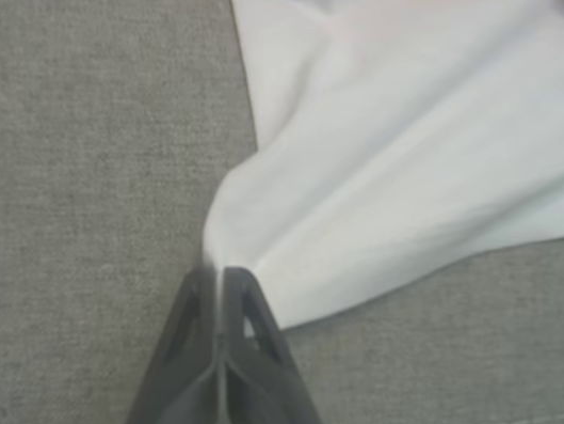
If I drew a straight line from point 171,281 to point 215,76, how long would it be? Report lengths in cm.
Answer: Roughly 5.1 cm.
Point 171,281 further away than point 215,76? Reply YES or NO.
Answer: NO
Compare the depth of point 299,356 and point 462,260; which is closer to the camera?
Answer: That would be point 299,356.
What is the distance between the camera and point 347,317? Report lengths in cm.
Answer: 11.8 cm, roughly.
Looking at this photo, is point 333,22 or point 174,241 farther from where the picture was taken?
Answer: Point 333,22 is the more distant one.
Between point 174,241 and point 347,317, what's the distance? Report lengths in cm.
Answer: Around 4.2 cm.
